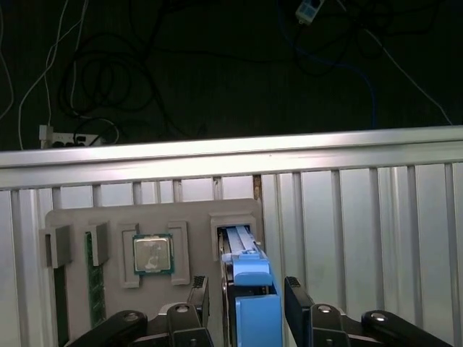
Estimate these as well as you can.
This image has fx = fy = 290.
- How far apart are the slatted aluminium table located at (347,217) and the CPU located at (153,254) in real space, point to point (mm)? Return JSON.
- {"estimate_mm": 194}
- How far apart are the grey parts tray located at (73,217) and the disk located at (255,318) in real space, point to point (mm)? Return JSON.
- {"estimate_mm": 218}
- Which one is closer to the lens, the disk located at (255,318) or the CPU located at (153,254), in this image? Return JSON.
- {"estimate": "disk"}
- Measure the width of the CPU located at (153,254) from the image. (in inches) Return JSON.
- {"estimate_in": 1.4}
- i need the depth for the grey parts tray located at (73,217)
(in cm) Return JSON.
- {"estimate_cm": 27.1}
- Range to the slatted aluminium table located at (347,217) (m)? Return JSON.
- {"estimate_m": 0.289}
